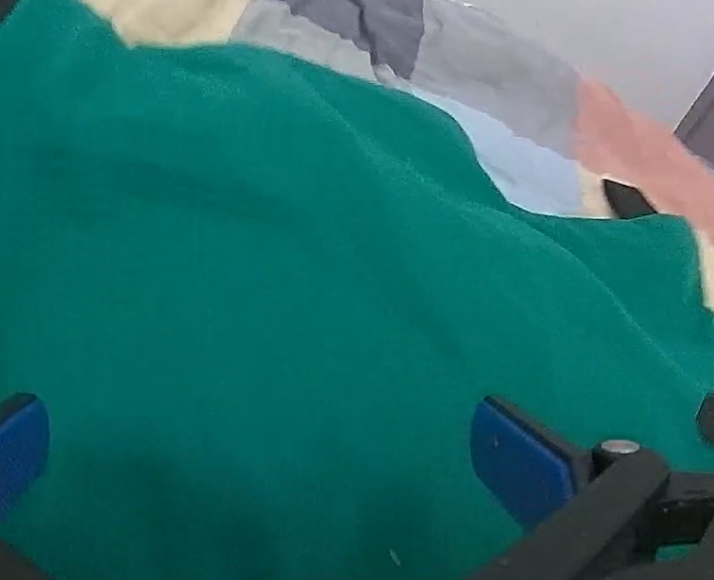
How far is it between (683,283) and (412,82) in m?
0.27

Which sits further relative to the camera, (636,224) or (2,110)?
(636,224)

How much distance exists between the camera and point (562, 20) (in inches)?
66.08

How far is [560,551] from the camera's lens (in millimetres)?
75

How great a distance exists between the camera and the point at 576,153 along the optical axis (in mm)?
593

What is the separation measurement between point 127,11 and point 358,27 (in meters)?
0.22

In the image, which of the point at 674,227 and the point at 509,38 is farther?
the point at 509,38

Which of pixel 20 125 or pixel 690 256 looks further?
pixel 690 256

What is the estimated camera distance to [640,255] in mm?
459

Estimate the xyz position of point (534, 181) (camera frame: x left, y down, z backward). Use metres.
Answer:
(-0.140, -0.083, -0.536)

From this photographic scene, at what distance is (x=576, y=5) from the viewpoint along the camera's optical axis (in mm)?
1648

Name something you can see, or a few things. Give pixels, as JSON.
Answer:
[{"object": "large green garment", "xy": [226, 253]}]

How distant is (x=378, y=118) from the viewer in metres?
0.36

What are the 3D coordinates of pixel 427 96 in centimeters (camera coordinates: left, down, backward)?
(-5.9, -15.5, -55.4)

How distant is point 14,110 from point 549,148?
0.46 m

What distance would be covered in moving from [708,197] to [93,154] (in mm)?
647

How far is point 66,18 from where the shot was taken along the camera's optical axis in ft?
0.91

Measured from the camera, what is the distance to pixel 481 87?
0.60 meters
